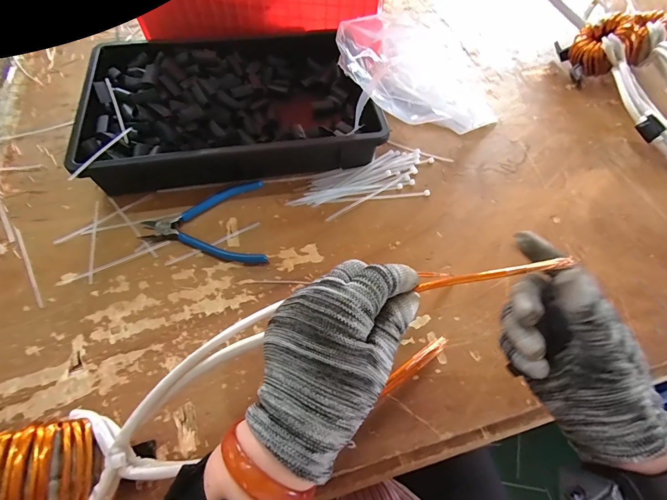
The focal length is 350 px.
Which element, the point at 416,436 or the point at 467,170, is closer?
the point at 416,436

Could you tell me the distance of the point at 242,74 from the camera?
20.37 inches

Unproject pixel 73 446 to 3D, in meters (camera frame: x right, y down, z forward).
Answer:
(-0.174, 0.131, 0.232)

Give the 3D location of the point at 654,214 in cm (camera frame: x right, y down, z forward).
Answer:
(42.5, -4.7, 46.0)

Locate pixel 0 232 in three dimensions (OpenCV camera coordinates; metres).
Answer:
(-0.384, -0.020, 0.400)

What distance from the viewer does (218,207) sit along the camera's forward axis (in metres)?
0.431

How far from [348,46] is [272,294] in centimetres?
33.5

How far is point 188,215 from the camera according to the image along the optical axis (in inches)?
16.53

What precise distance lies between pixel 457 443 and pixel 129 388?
31.2 cm

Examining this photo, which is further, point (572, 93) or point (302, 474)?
point (572, 93)

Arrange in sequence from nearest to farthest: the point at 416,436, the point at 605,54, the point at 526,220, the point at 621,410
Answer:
the point at 621,410
the point at 416,436
the point at 526,220
the point at 605,54

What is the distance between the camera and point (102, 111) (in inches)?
17.38

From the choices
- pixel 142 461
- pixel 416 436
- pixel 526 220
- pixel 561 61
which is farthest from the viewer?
pixel 561 61

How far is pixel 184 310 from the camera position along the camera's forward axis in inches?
14.37

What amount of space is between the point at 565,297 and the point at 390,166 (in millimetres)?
295

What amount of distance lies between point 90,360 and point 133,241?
0.135 metres

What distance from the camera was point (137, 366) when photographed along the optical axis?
0.334 meters

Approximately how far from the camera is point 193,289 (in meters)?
0.377

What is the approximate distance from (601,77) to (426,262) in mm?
507

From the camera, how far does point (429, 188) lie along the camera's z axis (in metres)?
0.462

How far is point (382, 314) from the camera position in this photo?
22.3 cm

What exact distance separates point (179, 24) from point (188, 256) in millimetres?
395
